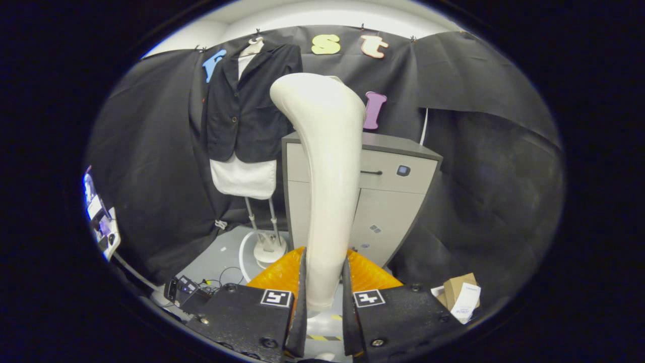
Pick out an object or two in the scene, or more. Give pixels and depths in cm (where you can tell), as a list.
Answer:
- jacket (242, 106): 49.6 cm
- steamer (322, 166)

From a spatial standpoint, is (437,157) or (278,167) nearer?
(437,157)

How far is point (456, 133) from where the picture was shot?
0.649 m

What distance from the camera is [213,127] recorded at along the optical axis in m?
0.524

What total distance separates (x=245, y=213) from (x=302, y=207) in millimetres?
1196

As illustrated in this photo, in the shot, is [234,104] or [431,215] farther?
[431,215]

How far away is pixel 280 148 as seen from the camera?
0.585 m

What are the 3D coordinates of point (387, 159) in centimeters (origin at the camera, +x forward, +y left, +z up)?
(50.2, -19.8, 10.8)

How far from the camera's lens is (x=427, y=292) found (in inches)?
2.24

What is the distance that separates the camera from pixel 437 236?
845mm

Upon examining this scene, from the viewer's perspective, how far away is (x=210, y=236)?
129.9cm

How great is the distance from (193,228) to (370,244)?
1.531 meters

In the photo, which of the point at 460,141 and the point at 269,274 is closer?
the point at 269,274

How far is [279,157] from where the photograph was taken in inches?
24.07

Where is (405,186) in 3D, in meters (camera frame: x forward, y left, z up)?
(0.555, -0.289, 0.006)

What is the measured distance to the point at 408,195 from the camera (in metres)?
0.575

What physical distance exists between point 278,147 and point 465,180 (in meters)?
0.921

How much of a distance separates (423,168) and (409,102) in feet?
2.327
